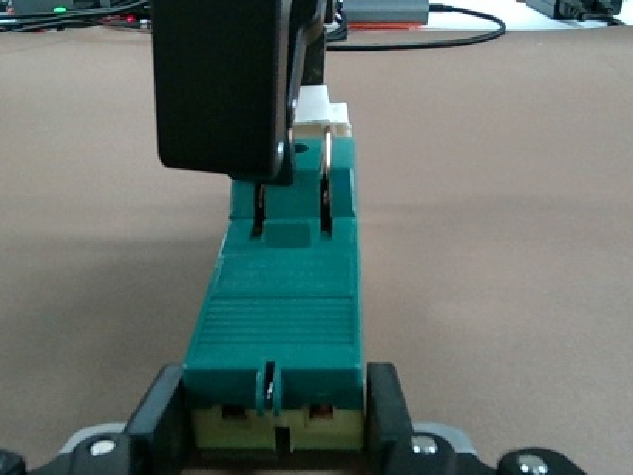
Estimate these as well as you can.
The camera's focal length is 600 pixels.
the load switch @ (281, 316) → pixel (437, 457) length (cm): 6
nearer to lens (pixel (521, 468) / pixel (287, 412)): pixel (521, 468)
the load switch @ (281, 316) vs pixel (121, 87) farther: pixel (121, 87)
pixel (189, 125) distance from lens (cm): 14
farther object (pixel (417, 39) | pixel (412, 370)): pixel (417, 39)
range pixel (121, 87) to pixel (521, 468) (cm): 42
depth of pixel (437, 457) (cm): 12
